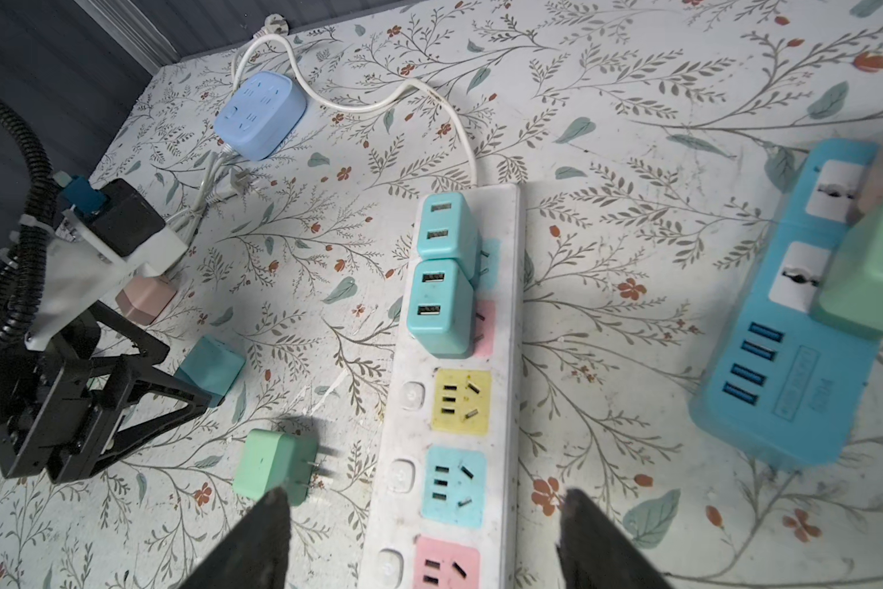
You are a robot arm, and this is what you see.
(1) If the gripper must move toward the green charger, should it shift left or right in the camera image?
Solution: left
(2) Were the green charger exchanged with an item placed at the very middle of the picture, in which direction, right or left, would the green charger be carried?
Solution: right
